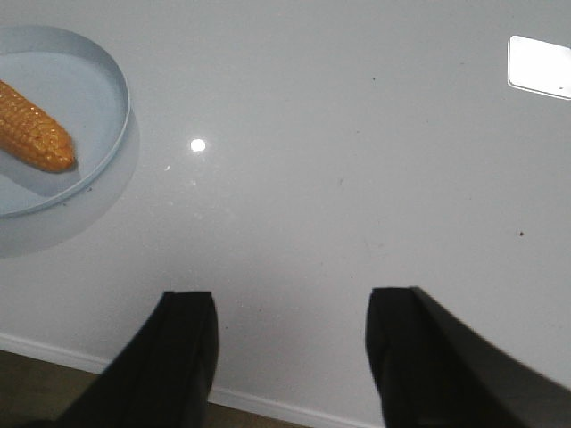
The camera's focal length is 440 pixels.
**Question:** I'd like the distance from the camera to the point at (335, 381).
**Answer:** That's 11.7 in.

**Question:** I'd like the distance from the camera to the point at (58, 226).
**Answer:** That's 13.0 in.

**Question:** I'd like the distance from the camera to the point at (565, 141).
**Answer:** That's 15.9 in.

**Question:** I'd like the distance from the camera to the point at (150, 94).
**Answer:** That's 15.4 in.

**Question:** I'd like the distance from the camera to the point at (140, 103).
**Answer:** That's 15.2 in.

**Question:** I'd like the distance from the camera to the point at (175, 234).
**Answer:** That's 13.2 in.

